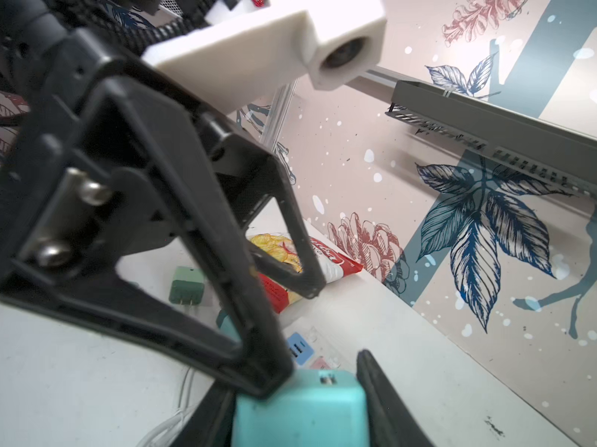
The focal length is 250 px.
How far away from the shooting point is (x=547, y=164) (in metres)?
0.35

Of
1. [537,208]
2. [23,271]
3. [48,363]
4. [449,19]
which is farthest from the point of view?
[449,19]

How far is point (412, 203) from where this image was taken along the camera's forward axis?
0.62 metres

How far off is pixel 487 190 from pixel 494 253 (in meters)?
0.12

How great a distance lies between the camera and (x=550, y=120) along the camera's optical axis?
46.6cm

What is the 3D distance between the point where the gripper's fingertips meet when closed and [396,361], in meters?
0.40

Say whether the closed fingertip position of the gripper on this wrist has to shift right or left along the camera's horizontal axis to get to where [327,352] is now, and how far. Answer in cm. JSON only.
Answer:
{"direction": "right", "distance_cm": 3.9}

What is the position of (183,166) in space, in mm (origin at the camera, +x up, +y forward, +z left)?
(13, 64, 29)

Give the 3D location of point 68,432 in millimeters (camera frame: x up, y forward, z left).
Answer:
(-156, 203, 182)

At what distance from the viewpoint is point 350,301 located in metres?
0.51

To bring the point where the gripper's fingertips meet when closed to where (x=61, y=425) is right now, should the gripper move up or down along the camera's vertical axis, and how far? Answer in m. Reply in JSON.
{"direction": "down", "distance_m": 0.102}

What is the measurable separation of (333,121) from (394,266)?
0.43 metres

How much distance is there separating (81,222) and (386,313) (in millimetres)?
549

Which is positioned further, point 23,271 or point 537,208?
point 537,208

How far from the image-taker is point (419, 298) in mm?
621

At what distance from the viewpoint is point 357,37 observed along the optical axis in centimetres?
9.5

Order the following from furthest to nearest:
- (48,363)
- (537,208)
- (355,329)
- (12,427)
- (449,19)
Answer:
1. (449,19)
2. (537,208)
3. (355,329)
4. (48,363)
5. (12,427)

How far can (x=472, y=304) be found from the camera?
1.826ft

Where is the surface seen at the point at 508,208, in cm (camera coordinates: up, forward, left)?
(2.8, 51.3, -43.3)

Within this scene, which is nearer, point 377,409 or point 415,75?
point 377,409

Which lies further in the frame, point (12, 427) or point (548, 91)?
point (548, 91)

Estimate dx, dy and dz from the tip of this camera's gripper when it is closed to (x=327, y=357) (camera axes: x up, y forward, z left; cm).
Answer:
(-11.5, 23.6, -3.9)

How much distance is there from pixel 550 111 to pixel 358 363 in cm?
63.7

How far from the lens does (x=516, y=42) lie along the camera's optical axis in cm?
49.0

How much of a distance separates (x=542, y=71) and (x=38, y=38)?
27.86 inches

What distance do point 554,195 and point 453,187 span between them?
167 mm

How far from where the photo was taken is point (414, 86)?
0.46m
